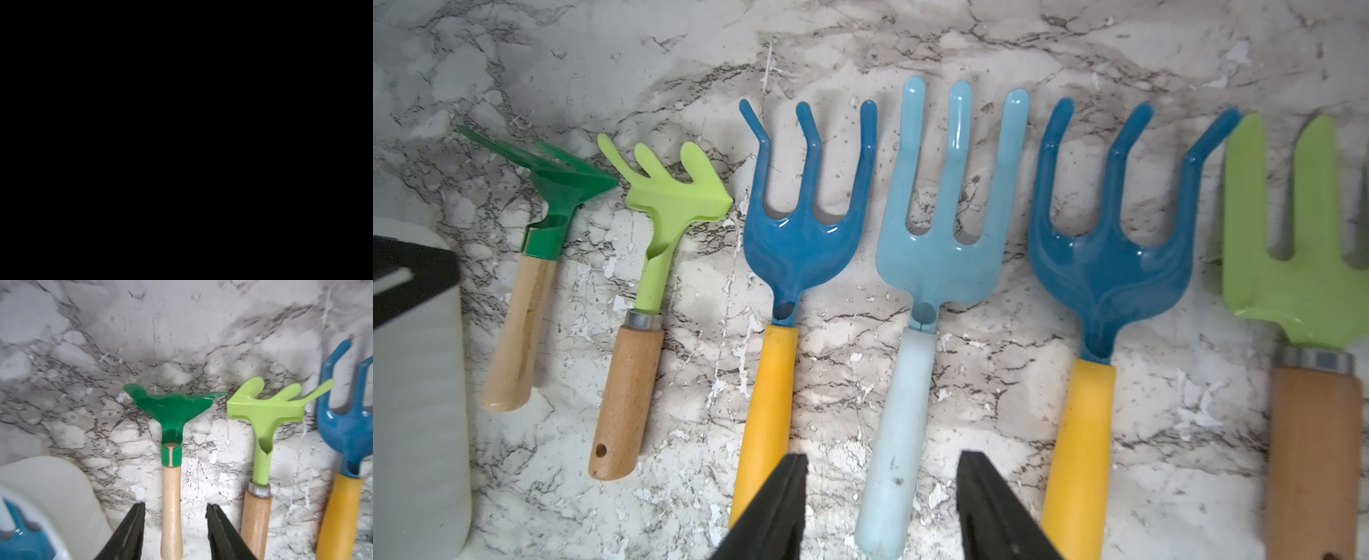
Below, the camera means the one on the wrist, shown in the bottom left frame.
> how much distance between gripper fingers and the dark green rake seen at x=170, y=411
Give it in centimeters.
About 7.0 centimetres from the dark green rake seen at x=170, y=411.
